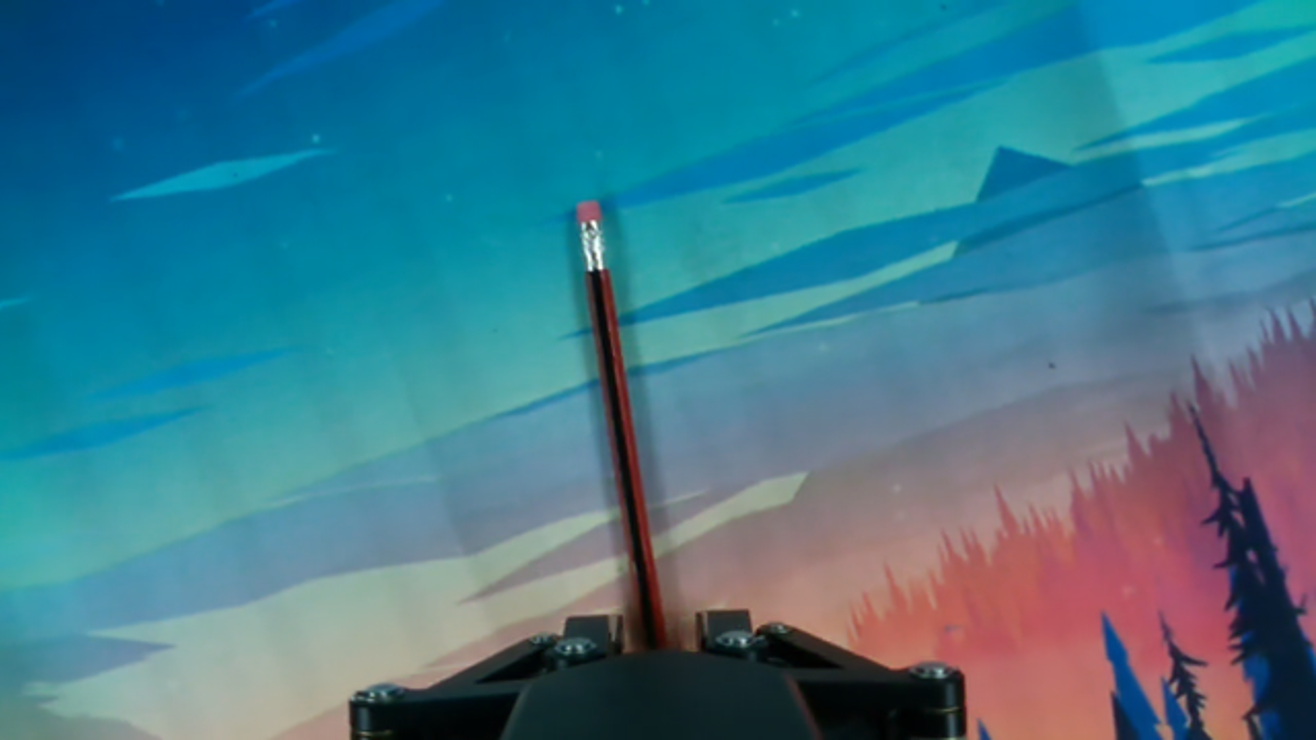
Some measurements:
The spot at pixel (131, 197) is 0 mm above the tabletop.
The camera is 274 mm above the tabletop.
